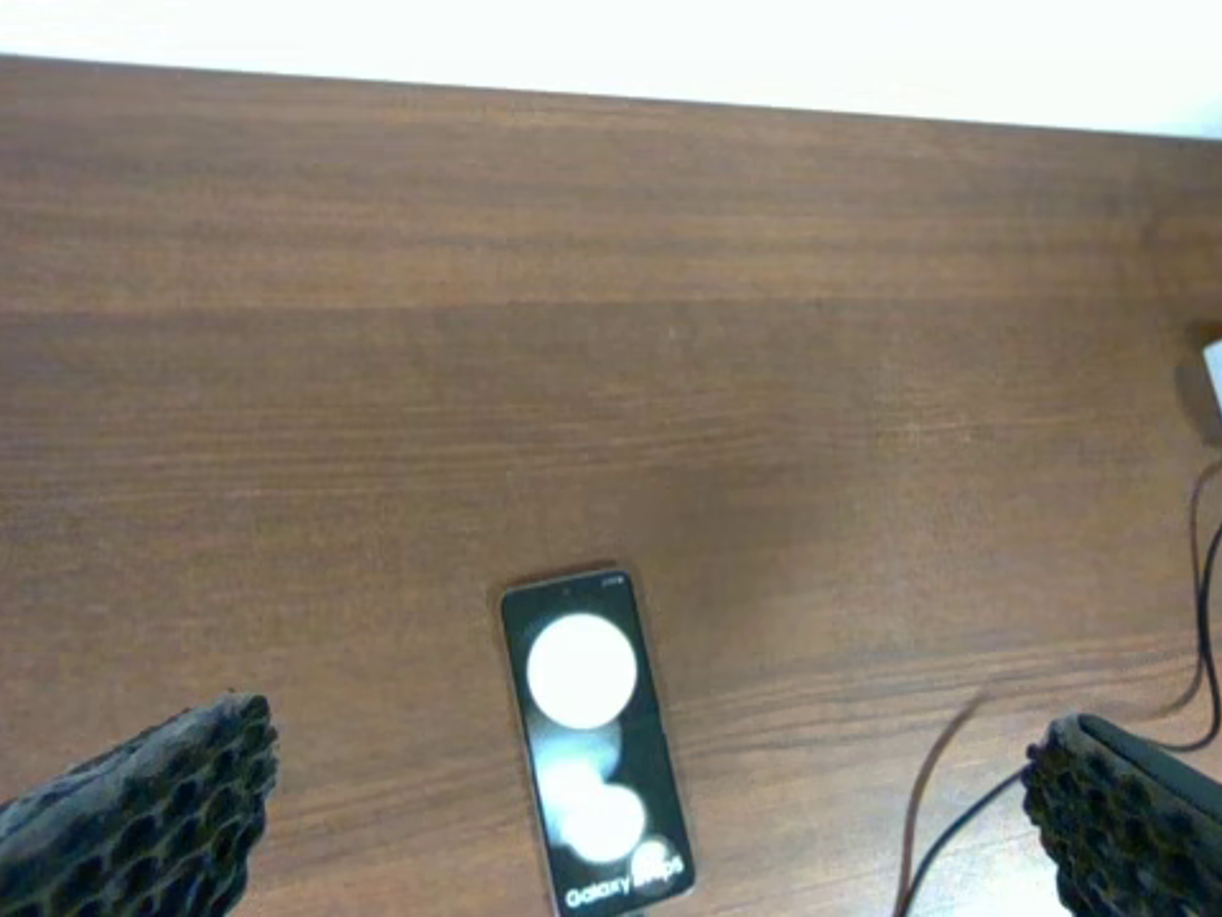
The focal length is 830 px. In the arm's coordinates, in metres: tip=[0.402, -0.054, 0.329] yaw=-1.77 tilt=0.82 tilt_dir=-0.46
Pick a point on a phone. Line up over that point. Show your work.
Phone: pixel (576, 640)
Going straight down, the gripper lands at: (474, 743)
Error right in the picture ≈ 0.047 m
Error up in the picture ≈ 0.051 m
Picture right, in the arm's axes = (cos(yaw), sin(yaw)) = (cos(-1.77), sin(-1.77)) = (-0.198, -0.980)
Picture up, in the arm's axes = (-sin(yaw), cos(yaw)) = (0.980, -0.198)
Move = error right × picture right + error up × picture up = 0.047 × (-0.198, -0.980) + 0.051 × (0.980, -0.198) = (0.041, -0.056) m
Goal = tip + move = (0.402, -0.054) + (0.041, -0.056) = (0.443, -0.110) m
Distance to move = √(0.041² + (-0.056)²) = 0.069 m
Already lined up (within 0.02 m)? 0.069 ≥ 0.02, so no
